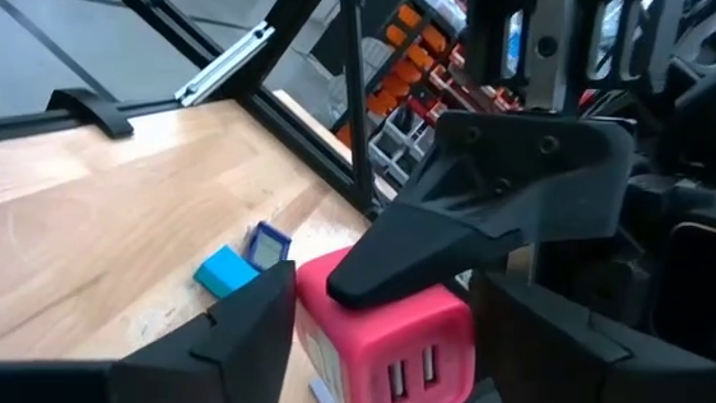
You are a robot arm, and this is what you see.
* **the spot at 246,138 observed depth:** 0.493 meters
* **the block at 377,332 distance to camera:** 0.087 meters
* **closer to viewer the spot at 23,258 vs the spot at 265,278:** the spot at 265,278
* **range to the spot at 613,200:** 0.109 meters
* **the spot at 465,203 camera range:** 0.119 meters
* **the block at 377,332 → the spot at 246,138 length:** 0.442 meters
